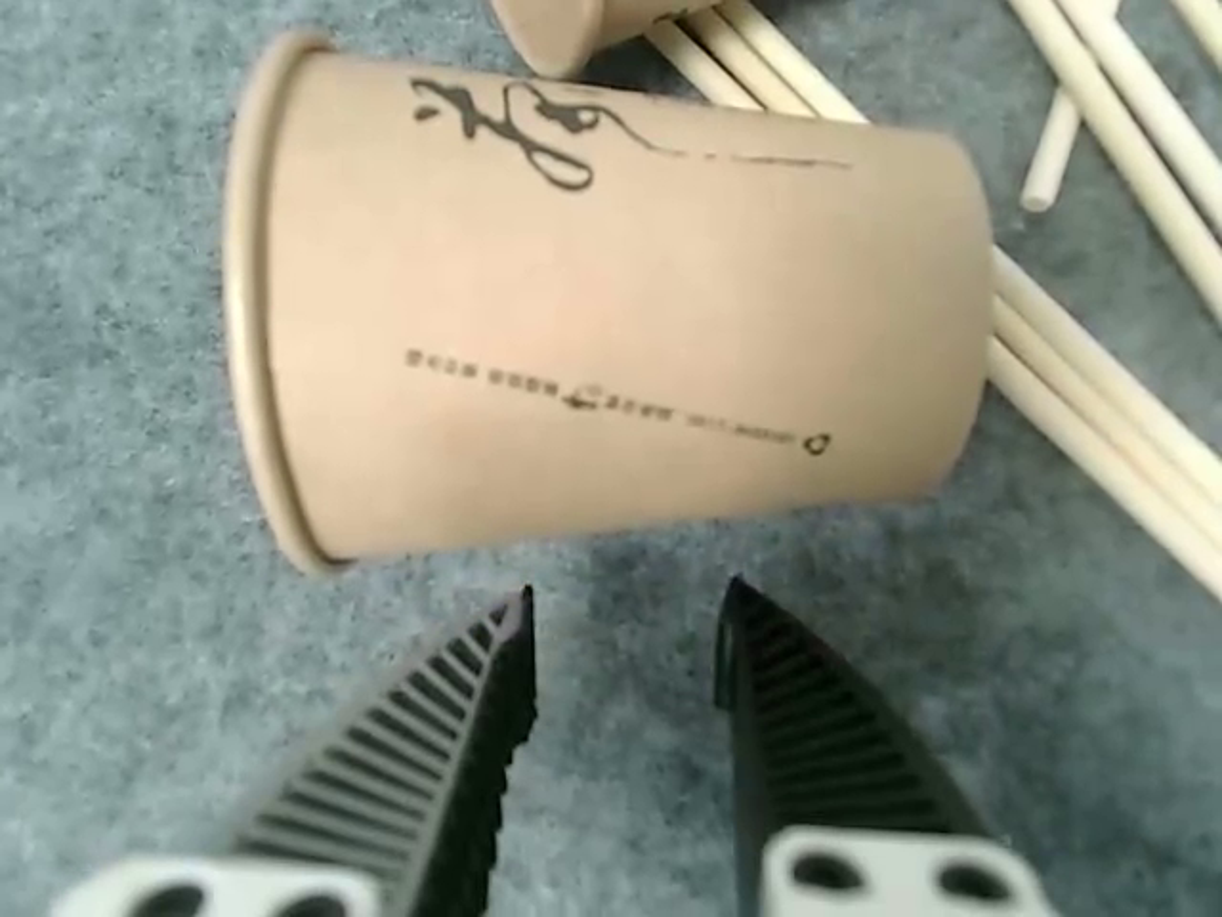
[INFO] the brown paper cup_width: 5.2cm
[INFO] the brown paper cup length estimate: 8.3cm
